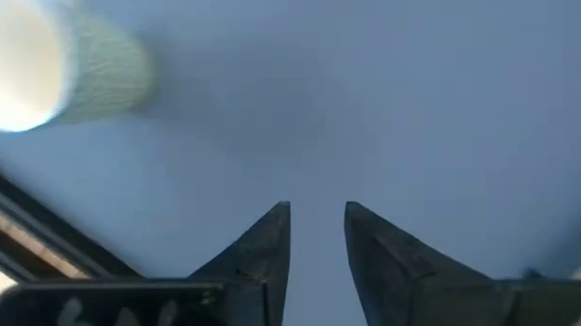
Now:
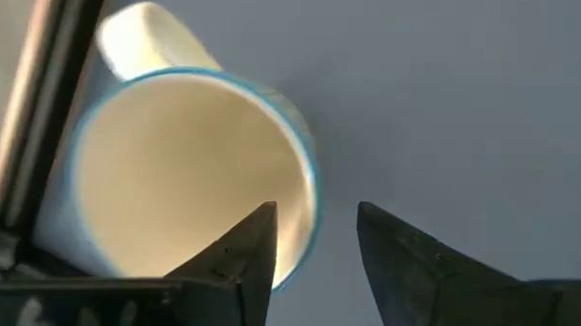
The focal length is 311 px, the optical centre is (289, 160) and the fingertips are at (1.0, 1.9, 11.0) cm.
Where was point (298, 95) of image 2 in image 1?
[154, 43]
